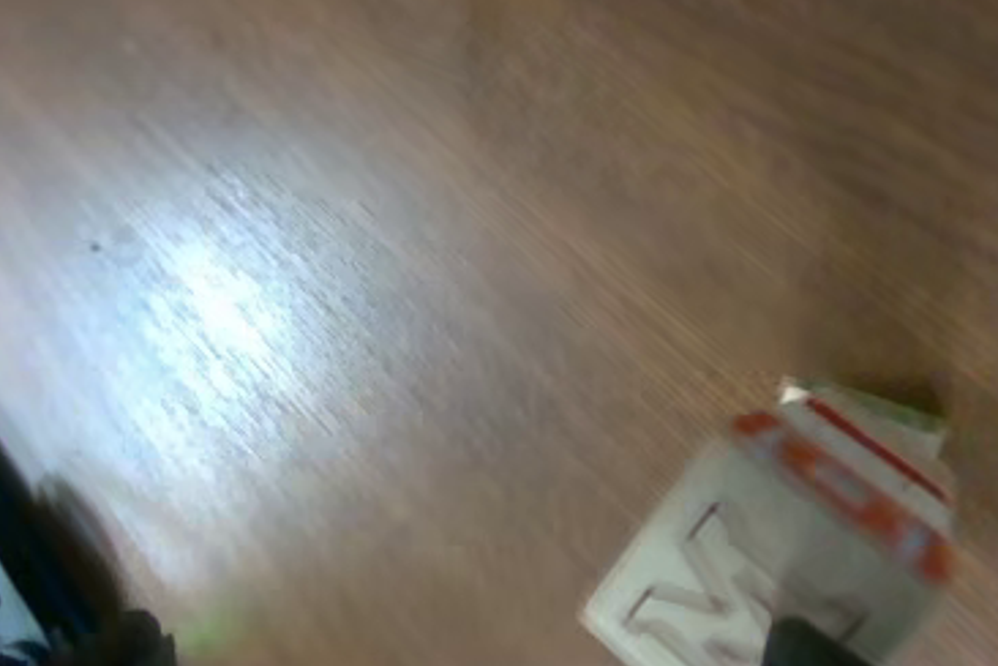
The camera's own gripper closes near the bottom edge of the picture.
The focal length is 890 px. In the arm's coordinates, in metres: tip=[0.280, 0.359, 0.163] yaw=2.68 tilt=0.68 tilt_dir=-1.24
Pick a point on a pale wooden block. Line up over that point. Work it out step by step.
Pale wooden block: at (767, 582)
Spot straight below the gripper: (768, 481)
Offset right in the image ≈ 0.027 m
Offset up in the image ≈ 0.006 m (measured parallel to the ground, though from here the point appears below the landing spot)
Image right, in the arm's axes = (cos(yaw), sin(yaw)) = (cos(2.68), sin(2.68)) = (-0.895, 0.445)
Image up, in the arm's axes = (-sin(yaw), cos(yaw)) = (-0.445, -0.895)
Move = offset right · image right + offset up · image up = 0.027 · (-0.895, 0.445) + 0.006 · (-0.445, -0.895) = (-0.027, 0.007) m
New position = tip + move = (0.280, 0.359) + (-0.027, 0.007) = (0.253, 0.366) m
Distance to move = √((-0.027)² + 0.007²) = 0.028 m
Already lined up (within 0.02 m)? 0.028 ≥ 0.02, so no
